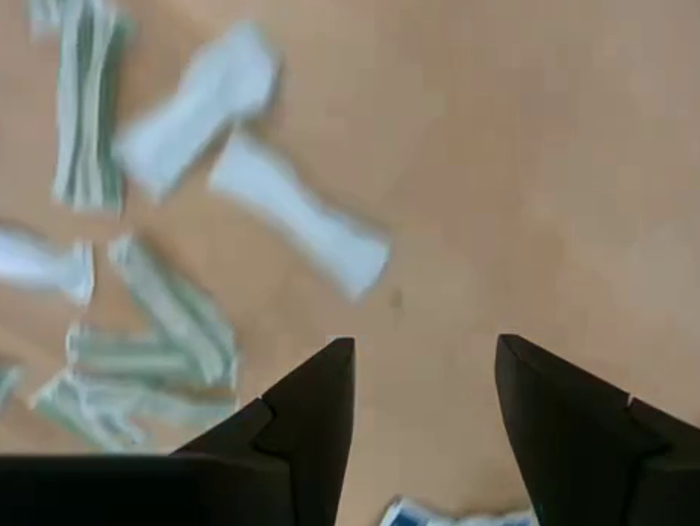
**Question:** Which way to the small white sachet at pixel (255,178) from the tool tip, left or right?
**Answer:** left

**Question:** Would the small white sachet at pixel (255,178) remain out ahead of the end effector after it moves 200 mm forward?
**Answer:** no

